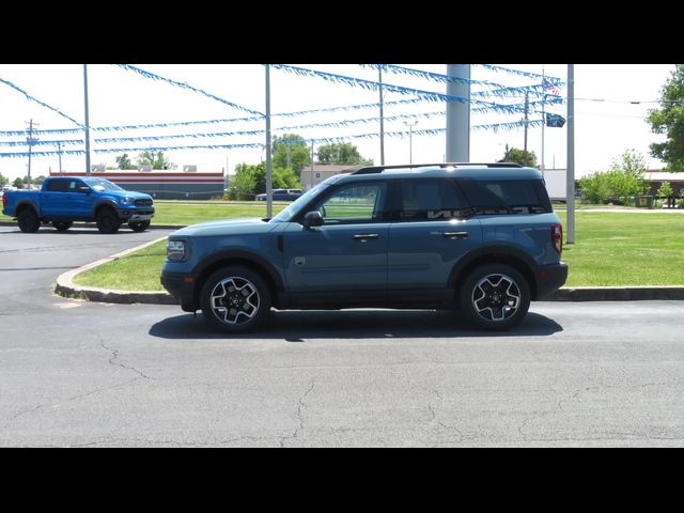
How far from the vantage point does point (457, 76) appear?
45.3ft

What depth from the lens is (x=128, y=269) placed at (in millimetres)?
12555

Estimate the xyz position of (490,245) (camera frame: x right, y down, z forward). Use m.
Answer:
(1.65, -0.13, 8.38)

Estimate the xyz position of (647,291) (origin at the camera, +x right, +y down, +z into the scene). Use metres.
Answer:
(4.25, 0.48, 10.45)

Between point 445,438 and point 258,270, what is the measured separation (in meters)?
4.18

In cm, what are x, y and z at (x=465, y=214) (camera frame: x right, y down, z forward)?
(141, -48, 854)

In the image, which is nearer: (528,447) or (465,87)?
(528,447)

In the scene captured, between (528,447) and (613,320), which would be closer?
(528,447)

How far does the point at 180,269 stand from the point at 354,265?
1.95 meters

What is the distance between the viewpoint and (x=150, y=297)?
1044 cm

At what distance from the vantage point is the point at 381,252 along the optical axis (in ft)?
27.5

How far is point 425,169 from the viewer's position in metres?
8.66

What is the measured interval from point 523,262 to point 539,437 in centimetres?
397

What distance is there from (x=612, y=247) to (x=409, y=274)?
891 centimetres

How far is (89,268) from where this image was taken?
13102 mm

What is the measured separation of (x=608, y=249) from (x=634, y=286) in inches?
193

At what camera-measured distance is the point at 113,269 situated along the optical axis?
1262 cm

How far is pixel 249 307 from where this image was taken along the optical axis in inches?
329

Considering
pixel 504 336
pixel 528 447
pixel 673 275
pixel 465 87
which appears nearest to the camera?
pixel 528 447

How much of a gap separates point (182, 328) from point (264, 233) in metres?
1.48

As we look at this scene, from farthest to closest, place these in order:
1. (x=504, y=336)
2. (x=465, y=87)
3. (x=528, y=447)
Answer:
1. (x=465, y=87)
2. (x=504, y=336)
3. (x=528, y=447)

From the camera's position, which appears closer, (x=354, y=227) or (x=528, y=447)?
(x=528, y=447)

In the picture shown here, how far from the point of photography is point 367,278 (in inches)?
330
